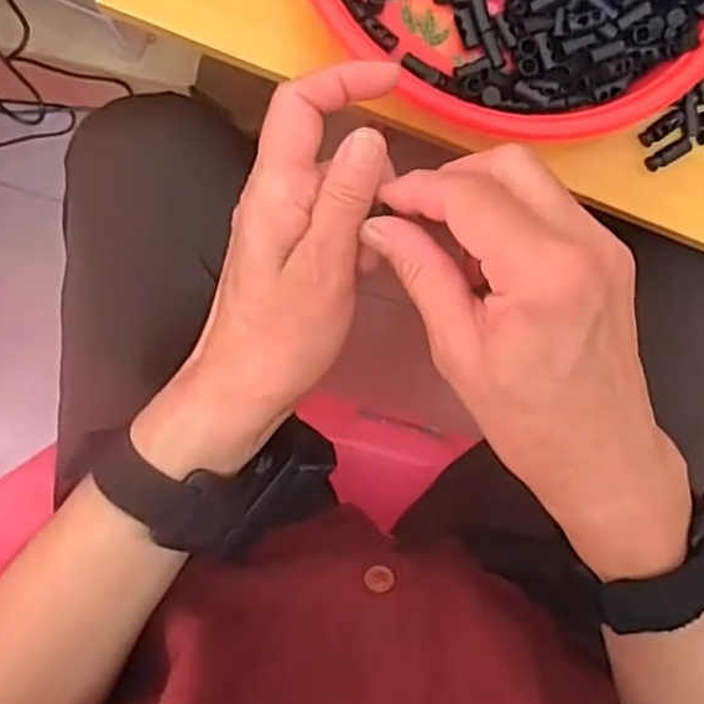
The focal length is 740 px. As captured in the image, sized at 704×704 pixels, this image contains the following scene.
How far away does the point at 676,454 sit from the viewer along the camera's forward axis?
26.5cm

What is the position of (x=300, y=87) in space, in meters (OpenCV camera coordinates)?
(-0.019, -0.101, 0.275)

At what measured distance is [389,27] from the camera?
1.152 ft

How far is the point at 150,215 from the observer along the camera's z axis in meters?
0.439

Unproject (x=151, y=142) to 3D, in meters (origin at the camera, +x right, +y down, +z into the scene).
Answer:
(-0.114, -0.122, 0.429)

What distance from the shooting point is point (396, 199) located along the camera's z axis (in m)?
0.270

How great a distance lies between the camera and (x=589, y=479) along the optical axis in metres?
0.242

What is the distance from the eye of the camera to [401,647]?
12.60 inches

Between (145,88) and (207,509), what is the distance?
461 mm

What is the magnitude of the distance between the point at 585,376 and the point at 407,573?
15.4 centimetres

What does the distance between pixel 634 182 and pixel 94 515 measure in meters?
0.297

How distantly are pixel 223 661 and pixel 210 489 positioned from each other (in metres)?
0.063

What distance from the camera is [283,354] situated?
27.4cm

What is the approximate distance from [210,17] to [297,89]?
102 mm

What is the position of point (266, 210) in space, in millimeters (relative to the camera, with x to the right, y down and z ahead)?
(-30, -52, 267)

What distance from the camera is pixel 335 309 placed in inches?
10.83

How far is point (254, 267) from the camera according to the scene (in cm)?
26.6
